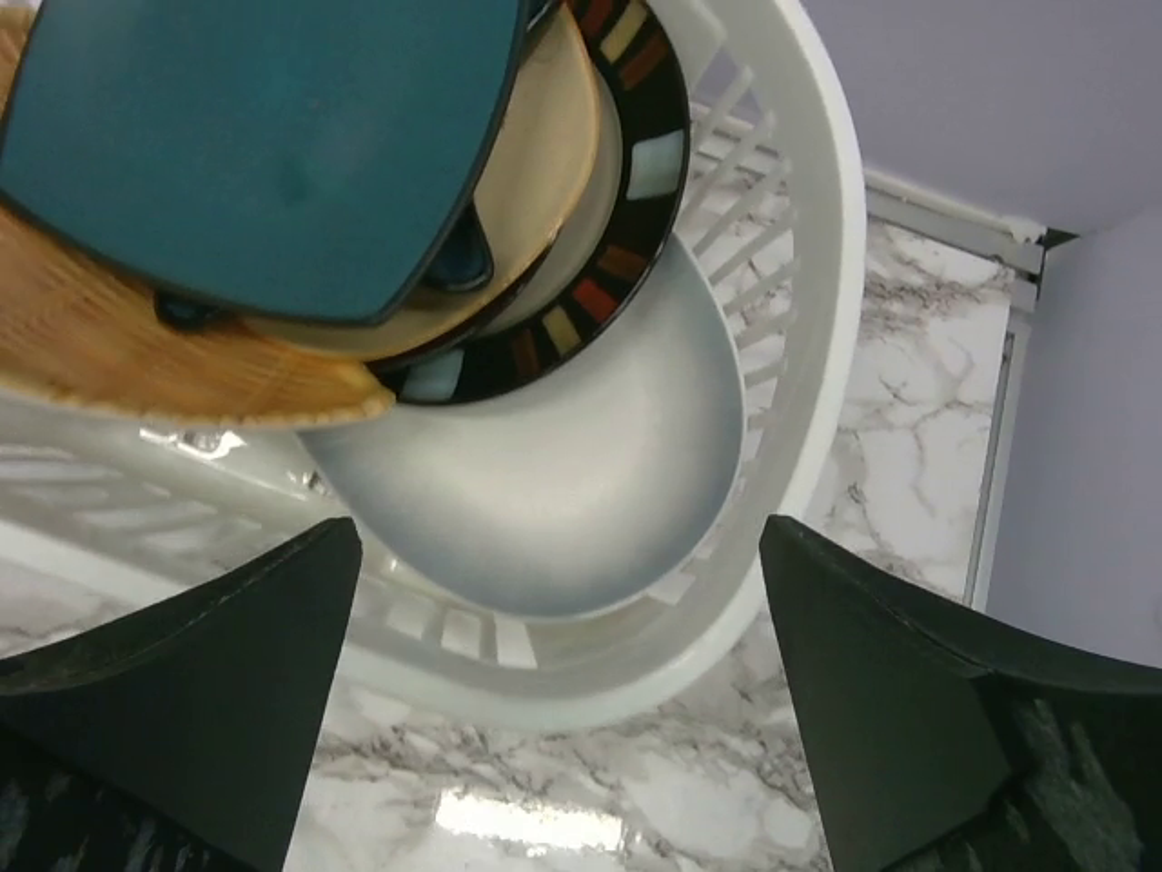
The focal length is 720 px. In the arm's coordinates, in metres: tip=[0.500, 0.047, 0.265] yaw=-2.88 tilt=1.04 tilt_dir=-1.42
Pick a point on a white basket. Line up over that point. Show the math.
White basket: at (122, 544)
Where the gripper would land: (487, 546)
Offset right in the image ≈ -0.125 m
Offset up in the image ≈ -0.001 m
Image right, in the arm's axes = (cos(yaw), sin(yaw)) = (cos(-2.88), sin(-2.88)) = (-0.966, -0.259)
Image up, in the arm's axes = (-sin(yaw), cos(yaw)) = (0.259, -0.966)
Move = offset right × image right + offset up × image up = -0.125 × (-0.966, -0.259) + (-0.001) × (0.259, -0.966) = (0.120, 0.033) m
Target = tip + move = (0.500, 0.047) + (0.120, 0.033) = (0.620, 0.080) m
Distance to move = √(0.120² + 0.033²) = 0.124 m
Lined up before moving (within 0.02 m)? 0.124 ≥ 0.02, so no
